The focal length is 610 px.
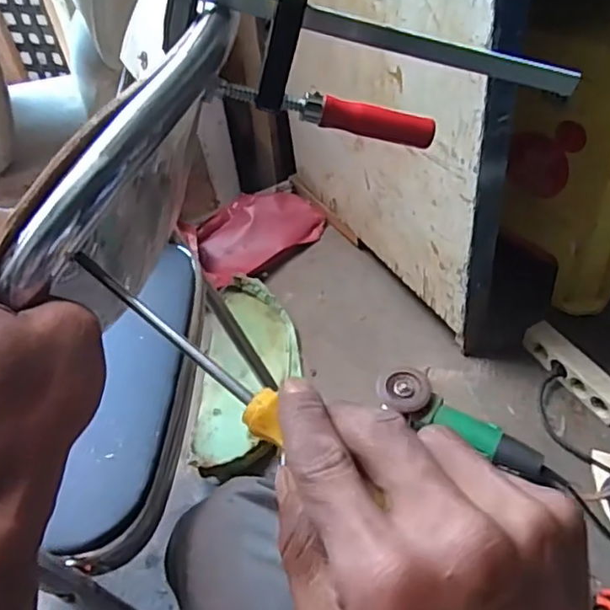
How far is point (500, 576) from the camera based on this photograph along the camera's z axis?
17.7 centimetres

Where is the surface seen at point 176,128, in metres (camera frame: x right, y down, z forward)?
(-0.071, -0.098, 0.333)

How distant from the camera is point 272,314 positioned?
3.868ft

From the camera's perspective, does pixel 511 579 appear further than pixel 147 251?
No

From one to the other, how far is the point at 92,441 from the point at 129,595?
47.5 cm

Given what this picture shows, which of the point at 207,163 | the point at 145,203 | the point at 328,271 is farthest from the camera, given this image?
the point at 207,163

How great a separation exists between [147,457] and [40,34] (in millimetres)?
2047

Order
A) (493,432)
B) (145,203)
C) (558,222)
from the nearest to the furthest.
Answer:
(145,203) → (493,432) → (558,222)

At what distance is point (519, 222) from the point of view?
42.47 inches

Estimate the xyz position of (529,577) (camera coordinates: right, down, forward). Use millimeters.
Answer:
(66, 80, 181)

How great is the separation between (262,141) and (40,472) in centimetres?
136.8

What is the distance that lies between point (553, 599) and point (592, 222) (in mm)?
941

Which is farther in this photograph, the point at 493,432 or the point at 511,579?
the point at 493,432

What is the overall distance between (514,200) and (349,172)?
1.042 feet

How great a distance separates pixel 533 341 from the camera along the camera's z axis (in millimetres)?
1068

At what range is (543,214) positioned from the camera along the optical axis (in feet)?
3.43

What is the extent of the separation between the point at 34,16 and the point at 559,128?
72.96 inches

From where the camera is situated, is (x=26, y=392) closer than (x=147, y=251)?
Yes

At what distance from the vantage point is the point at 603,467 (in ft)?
3.05

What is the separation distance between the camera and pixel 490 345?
1.08 metres

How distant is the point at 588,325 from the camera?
110.5 centimetres

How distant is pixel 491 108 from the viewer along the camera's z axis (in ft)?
2.44

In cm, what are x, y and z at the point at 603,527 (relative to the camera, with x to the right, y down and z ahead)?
(42.8, 31.7, 87.8)
